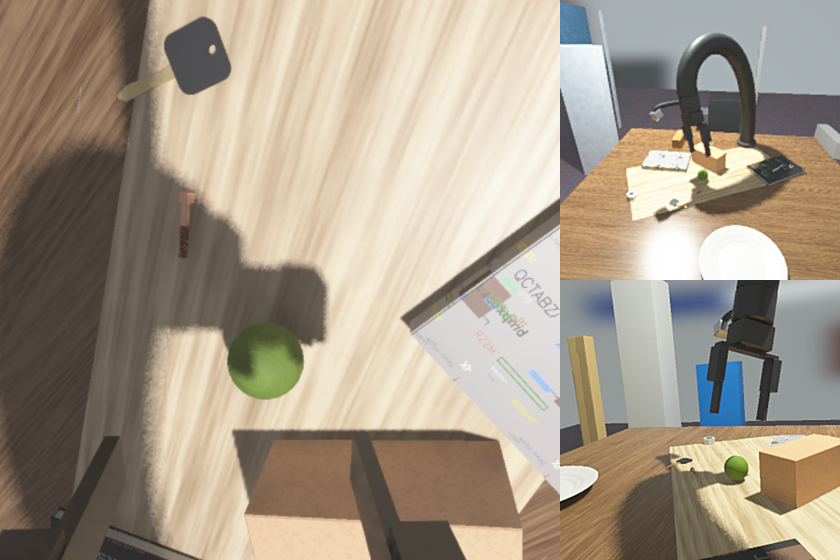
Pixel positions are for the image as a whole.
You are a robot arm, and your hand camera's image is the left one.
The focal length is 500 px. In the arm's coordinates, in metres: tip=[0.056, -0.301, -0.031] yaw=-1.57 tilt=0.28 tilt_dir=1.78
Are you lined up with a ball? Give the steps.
Ball: pixel (265, 361)
Going straight down, the gripper lands at: (280, 372)
Gap right in the picture: about -0.007 m
Gap up in the picture: about 0.006 m
Picture right, in the arm's axes = (cos(yaw), sin(yaw)) = (cos(-1.57), sin(-1.57)) = (0.001, -1.000)
Picture up, in the arm's axes = (-sin(yaw), cos(yaw)) = (1.000, 0.001)
Move = gap right * picture right + gap up * picture up = -0.007 * (0.001, -1.000) + 0.006 * (1.000, 0.001) = (0.006, 0.007) m
Target = tip + move = (0.056, -0.301) + (0.006, 0.007) = (0.062, -0.294) m
Distance to move = sqrt(0.006^2 + 0.007^2) = 0.009 m
Lined up (within 0.02 m)? 0.009 < 0.02, so yes
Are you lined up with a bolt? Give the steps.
Bolt: pixel (185, 220)
Going straight down, the gripper lands at: (280, 372)
Gap right in the picture: about -0.057 m
Gap up in the picture: about 0.065 m
Picture right, in the arm's axes = (cos(yaw), sin(yaw)) = (cos(-1.57), sin(-1.57)) = (0.001, -1.000)
Picture up, in the arm's axes = (-sin(yaw), cos(yaw)) = (1.000, 0.001)
Move = gap right * picture right + gap up * picture up = -0.057 * (0.001, -1.000) + 0.065 * (1.000, 0.001) = (0.065, 0.057) m
Target = tip + move = (0.056, -0.301) + (0.065, 0.057) = (0.121, -0.244) m
Distance to move = sqrt(0.065^2 + 0.057^2) = 0.086 m
Lined up (within 0.02 m)? 0.086 >= 0.02, so no
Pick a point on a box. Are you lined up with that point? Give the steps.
Box: pixel (328, 534)
Going straight down, the gripper lands at: (280, 372)
Gap right in the picture: about 0.031 m
Gap up in the picture: about -0.069 m
Picture right, in the arm's axes = (cos(yaw), sin(yaw)) = (cos(-1.57), sin(-1.57)) = (0.001, -1.000)
Picture up, in the arm's axes = (-sin(yaw), cos(yaw)) = (1.000, 0.001)
Move = gap right * picture right + gap up * picture up = 0.031 * (0.001, -1.000) + (-0.069) * (1.000, 0.001) = (-0.069, -0.031) m
Target = tip + move = (0.056, -0.301) + (-0.069, -0.031) = (-0.013, -0.332) m
Distance to move = sqrt((-0.069)^2 + (-0.031)^2) = 0.076 m
Lined up (within 0.02 m)? 0.076 >= 0.02, so no
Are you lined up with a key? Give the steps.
Key: pixel (187, 61)
Going straight down, the gripper lands at: (280, 372)
Gap right in the picture: about -0.052 m
Gap up in the picture: about 0.137 m
Picture right, in the arm's axes = (cos(yaw), sin(yaw)) = (cos(-1.57), sin(-1.57)) = (0.001, -1.000)
Picture up, in the arm's axes = (-sin(yaw), cos(yaw)) = (1.000, 0.001)
Move = gap right * picture right + gap up * picture up = -0.052 * (0.001, -1.000) + 0.137 * (1.000, 0.001) = (0.137, 0.052) m
Target = tip + move = (0.056, -0.301) + (0.137, 0.052) = (0.193, -0.249) m
Distance to move = sqrt(0.137^2 + 0.052^2) = 0.147 m
Lined up (within 0.02 m)? 0.147 >= 0.02, so no
